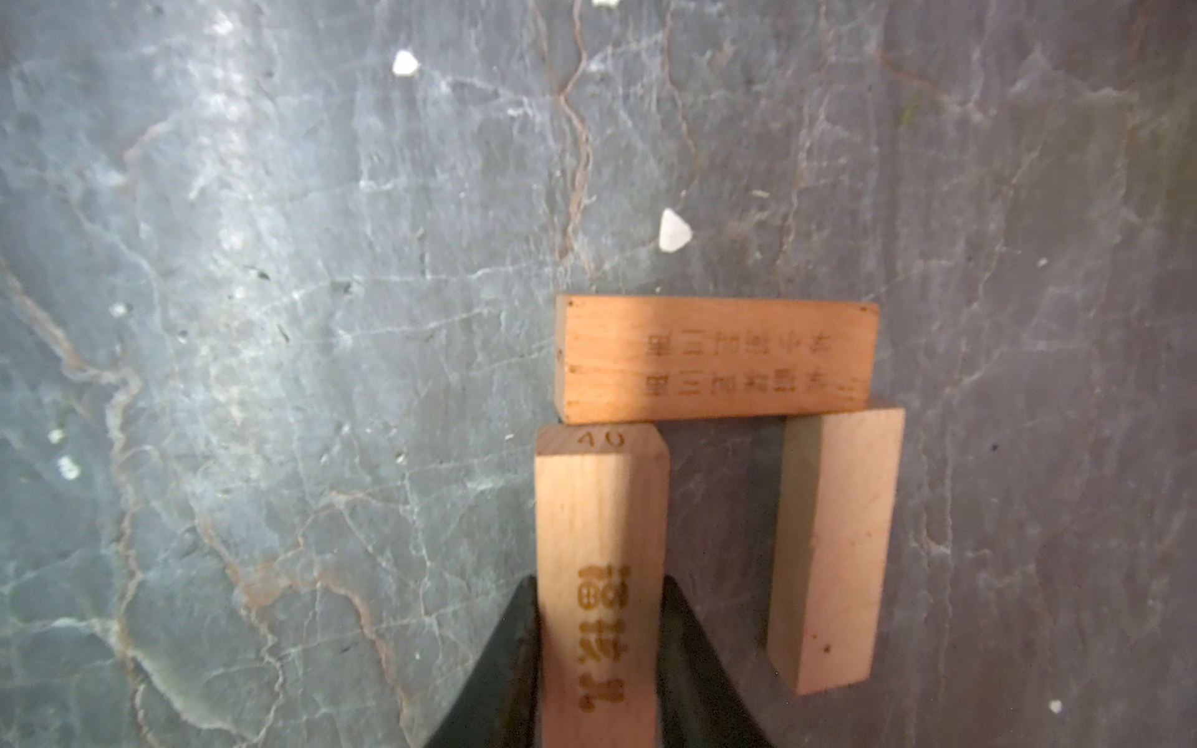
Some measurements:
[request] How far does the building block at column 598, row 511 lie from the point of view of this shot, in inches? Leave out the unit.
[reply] 3.0
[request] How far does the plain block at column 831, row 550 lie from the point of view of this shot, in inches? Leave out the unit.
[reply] 4.3
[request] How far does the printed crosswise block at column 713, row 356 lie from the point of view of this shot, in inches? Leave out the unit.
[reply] 3.7
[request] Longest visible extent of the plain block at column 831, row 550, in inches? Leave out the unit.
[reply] 2.9
